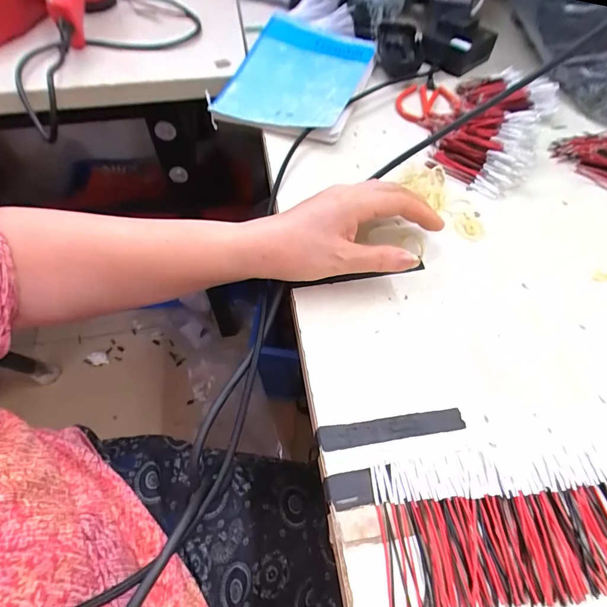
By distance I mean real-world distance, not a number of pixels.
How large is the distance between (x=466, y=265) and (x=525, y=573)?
8.75 inches

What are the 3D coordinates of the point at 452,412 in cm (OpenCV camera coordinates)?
(10.2, 7.5, 26.2)

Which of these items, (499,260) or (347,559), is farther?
(499,260)

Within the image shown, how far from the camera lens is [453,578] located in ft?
0.683

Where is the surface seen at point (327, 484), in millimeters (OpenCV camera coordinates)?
(15, 112, 236)

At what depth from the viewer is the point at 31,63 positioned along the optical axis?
458mm

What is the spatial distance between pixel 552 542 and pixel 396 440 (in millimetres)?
99

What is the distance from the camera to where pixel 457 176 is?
39.5cm

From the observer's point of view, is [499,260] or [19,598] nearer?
[19,598]

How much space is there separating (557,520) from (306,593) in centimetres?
21.4

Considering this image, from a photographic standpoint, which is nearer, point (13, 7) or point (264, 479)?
point (264, 479)

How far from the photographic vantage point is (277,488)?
0.368 metres

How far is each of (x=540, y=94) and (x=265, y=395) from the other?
733mm

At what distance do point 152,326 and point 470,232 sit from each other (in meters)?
0.968

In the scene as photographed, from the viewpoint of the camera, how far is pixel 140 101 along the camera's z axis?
0.503 metres

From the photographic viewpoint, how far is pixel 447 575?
0.686ft

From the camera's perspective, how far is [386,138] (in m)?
0.447

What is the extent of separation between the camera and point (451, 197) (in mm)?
379

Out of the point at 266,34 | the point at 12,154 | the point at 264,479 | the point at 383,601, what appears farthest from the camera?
the point at 12,154

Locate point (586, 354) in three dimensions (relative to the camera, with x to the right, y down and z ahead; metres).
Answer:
(0.216, 0.039, 0.291)

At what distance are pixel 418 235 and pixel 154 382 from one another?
0.871 m

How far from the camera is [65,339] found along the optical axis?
42.04 inches

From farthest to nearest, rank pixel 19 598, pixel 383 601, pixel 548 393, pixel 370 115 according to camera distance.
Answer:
pixel 370 115 → pixel 548 393 → pixel 383 601 → pixel 19 598
